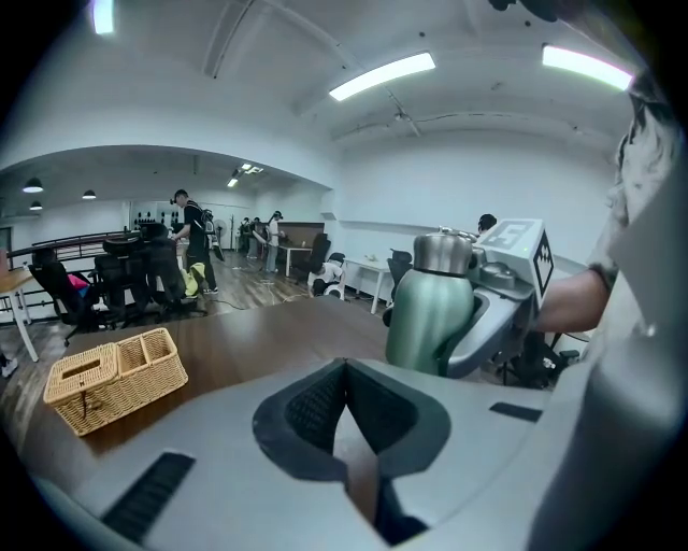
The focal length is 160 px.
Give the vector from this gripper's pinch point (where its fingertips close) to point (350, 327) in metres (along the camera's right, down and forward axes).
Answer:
(0.026, 0.140, 0.510)

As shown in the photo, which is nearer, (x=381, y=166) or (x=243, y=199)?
(x=381, y=166)

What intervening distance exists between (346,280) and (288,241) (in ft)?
7.993

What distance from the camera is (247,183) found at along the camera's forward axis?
16.719 ft

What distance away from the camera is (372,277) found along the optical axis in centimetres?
317.6

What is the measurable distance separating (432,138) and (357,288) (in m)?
3.114

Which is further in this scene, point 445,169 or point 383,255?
point 383,255

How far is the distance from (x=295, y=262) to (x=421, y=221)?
3.427m

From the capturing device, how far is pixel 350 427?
0.242m

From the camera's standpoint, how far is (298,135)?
227.9cm

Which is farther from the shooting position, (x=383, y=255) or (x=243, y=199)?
(x=243, y=199)

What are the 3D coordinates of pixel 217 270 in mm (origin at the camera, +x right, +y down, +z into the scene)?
(-3079, -198, 3434)

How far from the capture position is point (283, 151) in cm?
222.8

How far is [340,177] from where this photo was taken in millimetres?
3176

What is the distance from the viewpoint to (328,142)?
2724mm

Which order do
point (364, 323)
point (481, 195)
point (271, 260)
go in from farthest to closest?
point (271, 260)
point (481, 195)
point (364, 323)

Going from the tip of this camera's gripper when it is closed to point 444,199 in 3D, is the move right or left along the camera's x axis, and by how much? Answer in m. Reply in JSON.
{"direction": "right", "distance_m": 1.506}

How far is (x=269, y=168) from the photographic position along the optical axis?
2.274 m

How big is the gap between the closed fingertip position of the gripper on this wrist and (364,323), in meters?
0.584

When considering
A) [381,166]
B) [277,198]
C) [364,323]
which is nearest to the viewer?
[364,323]

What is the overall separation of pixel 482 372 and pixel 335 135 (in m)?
3.986

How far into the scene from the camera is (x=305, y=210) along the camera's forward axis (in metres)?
4.186

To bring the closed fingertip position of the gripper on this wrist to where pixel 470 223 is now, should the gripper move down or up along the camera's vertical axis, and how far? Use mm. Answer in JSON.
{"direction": "up", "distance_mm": 828}

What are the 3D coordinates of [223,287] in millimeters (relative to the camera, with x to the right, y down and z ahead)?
(-2162, 168, 2556)

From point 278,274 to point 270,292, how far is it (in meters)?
1.193

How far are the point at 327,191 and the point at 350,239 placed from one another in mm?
1222

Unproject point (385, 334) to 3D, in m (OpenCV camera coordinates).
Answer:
(0.168, 0.217, 0.602)
